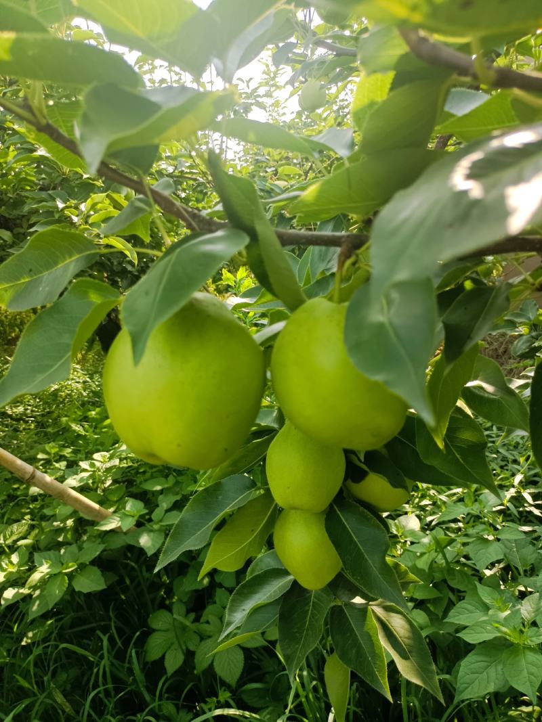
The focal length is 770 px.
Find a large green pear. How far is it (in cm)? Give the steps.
Pixel: (187, 387)
Edges: (135, 453), (236, 319)
Apparent span = √((236 − 135)² + (453 − 319)²) = 168 px
Real span ≈ 8.0 cm
Distance from the camera = focal length × real span ÷ apparent span = 770 × 8.0 ÷ 168 = 36.7 cm
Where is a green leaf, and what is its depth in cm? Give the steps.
Pixel: (258, 234)
Edges: (212, 153), (295, 308)
Apparent span = √((295 − 212)² + (308 − 153)²) = 176 px
Real span ≈ 8.5 cm
Distance from the camera = focal length × real span ÷ apparent span = 770 × 8.5 ÷ 176 = 37.2 cm
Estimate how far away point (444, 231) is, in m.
0.256
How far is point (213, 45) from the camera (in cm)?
36.5
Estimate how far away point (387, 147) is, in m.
0.370
